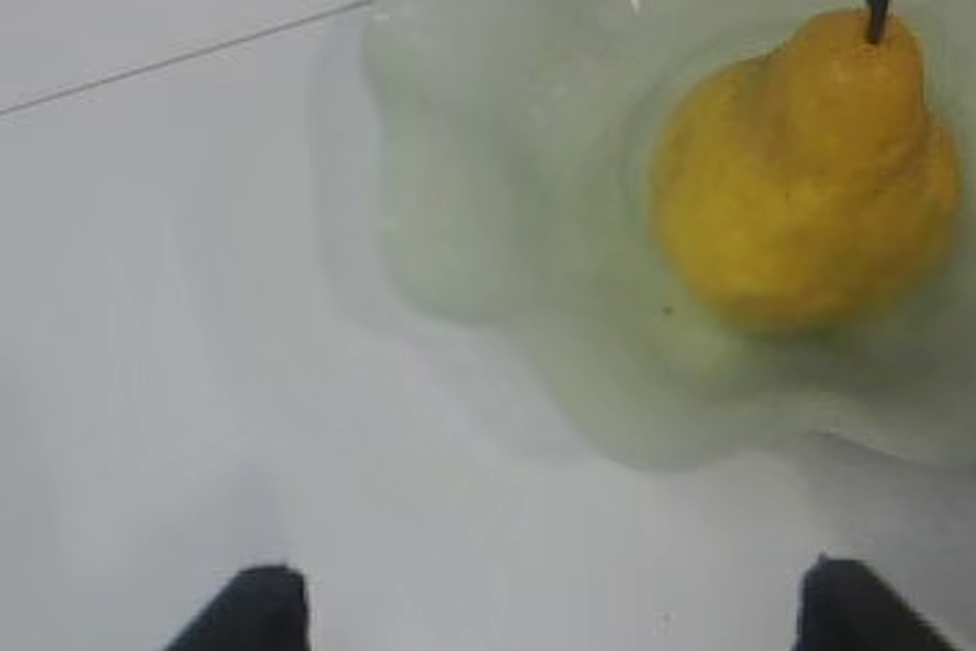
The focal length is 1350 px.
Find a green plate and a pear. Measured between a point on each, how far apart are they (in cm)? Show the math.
Green plate: at (470, 155), depth ≈ 36.7 cm
Pear: at (811, 183), depth ≈ 30.6 cm
Gap in the image plane ≈ 8.1 cm
Depth gap = 36.7 − 30.6 = 6.1 cm
Distance = √(gap in the image plane² + depth gap²) = √(8.1² + 6.1²) = 10.1 cm
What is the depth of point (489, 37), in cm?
37.9
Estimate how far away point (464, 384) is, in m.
0.370
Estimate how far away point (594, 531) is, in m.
0.347
